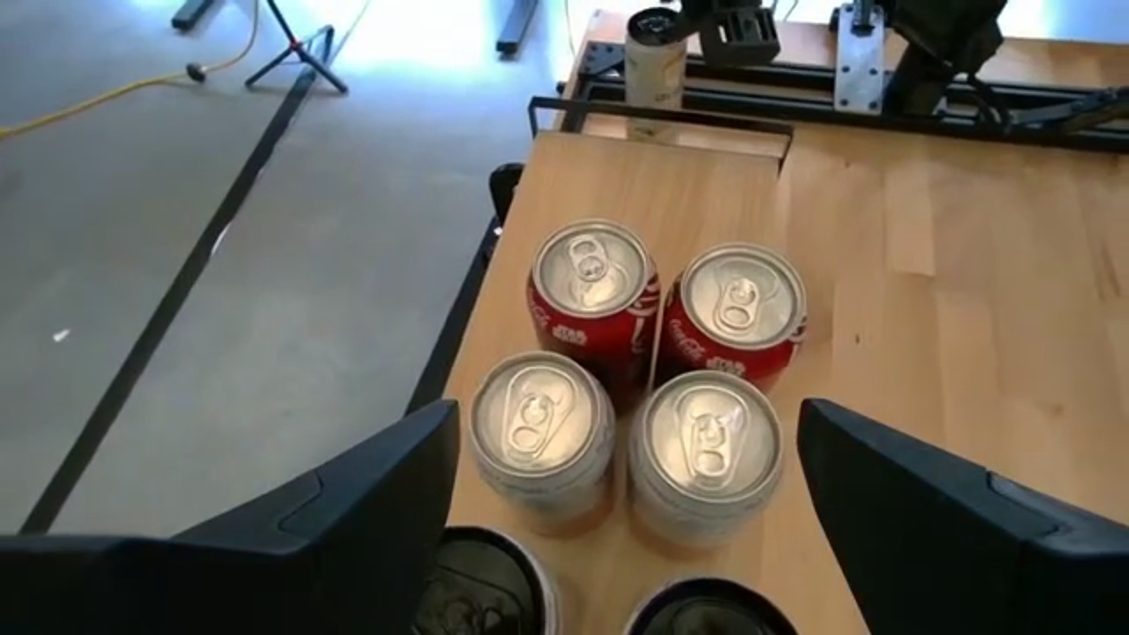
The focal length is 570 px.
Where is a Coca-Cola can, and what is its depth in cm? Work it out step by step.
Pixel: (734, 318)
Edges: (665, 310), (804, 319)
Span in the image = √((804 − 665)² + (319 − 310)²) = 139 px
Physical span ≈ 5.9 cm
Depth = focal length × physical span / span in the image = 570 × 5.9 / 139 = 24.2 cm
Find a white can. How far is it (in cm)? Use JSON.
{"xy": [653, 50], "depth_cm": 50.7}
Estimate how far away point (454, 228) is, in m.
1.60
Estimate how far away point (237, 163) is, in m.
1.78
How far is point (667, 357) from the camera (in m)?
0.27
